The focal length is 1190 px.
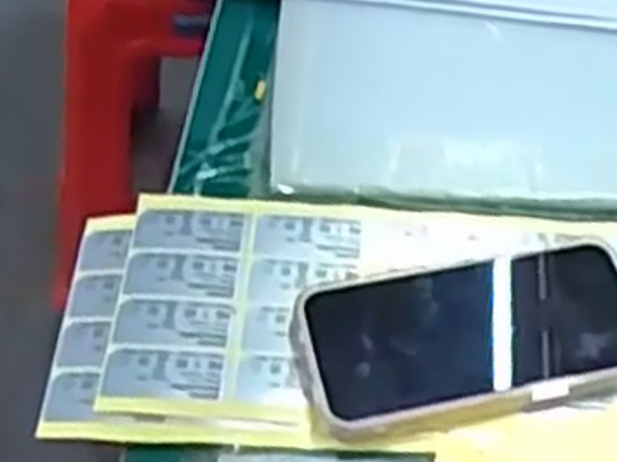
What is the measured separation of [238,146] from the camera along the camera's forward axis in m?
0.60

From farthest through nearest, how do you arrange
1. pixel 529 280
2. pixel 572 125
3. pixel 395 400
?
pixel 572 125
pixel 529 280
pixel 395 400

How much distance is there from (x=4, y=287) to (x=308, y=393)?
1061mm

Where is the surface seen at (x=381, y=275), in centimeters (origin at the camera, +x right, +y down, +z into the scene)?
(3.3, 2.0, 53.8)

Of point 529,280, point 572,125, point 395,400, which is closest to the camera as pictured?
point 395,400

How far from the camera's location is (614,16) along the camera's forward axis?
65.7cm

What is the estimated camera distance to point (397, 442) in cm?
48.8

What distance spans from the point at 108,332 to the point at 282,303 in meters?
0.08

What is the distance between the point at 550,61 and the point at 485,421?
0.755 feet

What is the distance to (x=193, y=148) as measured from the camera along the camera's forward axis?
60.1 centimetres

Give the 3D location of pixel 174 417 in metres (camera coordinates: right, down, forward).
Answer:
(-0.055, 0.077, 0.495)

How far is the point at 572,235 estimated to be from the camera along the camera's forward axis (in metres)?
0.55

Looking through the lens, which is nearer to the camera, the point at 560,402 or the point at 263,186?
the point at 560,402

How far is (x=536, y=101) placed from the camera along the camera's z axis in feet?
2.02

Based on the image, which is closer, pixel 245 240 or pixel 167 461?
pixel 167 461

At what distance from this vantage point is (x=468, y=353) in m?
0.50

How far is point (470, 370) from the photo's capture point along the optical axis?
492 millimetres

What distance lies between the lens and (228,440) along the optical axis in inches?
19.27

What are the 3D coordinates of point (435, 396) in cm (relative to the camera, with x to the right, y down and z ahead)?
(5.2, 6.8, 48.6)

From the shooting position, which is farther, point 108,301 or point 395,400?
point 108,301

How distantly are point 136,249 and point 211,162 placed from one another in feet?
0.21

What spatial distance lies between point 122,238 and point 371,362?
0.445 feet

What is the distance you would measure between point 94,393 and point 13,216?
44.36 inches
